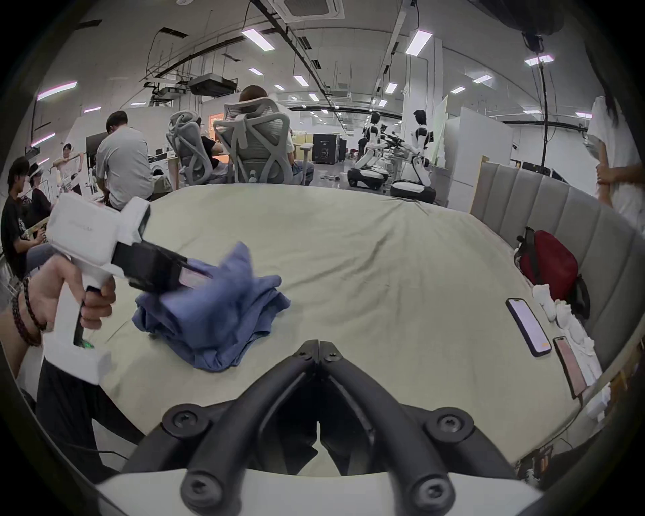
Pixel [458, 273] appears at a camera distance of 38.5cm.
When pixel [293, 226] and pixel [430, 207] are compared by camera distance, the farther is pixel [430, 207].
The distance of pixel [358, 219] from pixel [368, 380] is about 58.9cm.
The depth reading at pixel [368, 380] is 6.7cm.
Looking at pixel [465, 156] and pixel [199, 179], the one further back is pixel [465, 156].
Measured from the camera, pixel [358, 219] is 61.9cm away.
